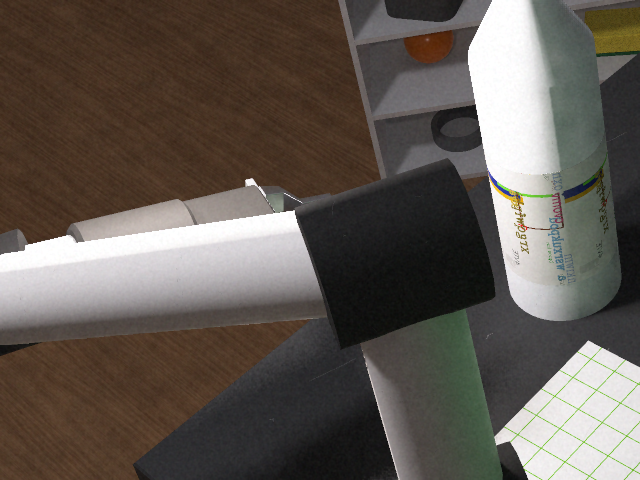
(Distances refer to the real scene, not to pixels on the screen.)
The point at x=501, y=67 lies at a distance from the point at x=32, y=315 of about 0.36 m.
As far as I can tell, the point at x=316, y=29 is 3.22 m from the camera.
The depth at the point at x=16, y=102 is 3.24 m.
The distance between the lens and the point at x=32, y=315 is 1.06 m.
Between the point at x=32, y=232 and the point at x=575, y=232, the one that lies farther from the camera is the point at x=32, y=232.
The camera is separated from the point at x=369, y=446 by 1.29 m.
The photo places the point at x=501, y=67 at a depth of 1.19 m.
